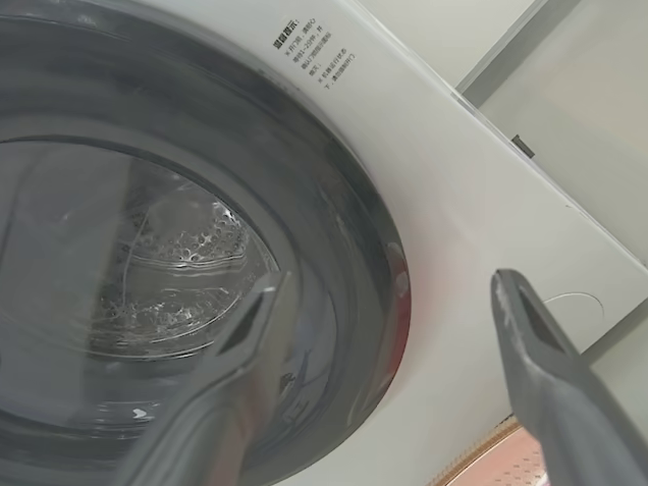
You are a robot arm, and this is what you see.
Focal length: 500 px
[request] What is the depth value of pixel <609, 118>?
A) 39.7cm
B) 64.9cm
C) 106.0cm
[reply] B)
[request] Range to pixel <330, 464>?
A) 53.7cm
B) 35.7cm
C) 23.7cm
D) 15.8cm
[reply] A)
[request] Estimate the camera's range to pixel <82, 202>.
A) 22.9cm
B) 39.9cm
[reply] B)
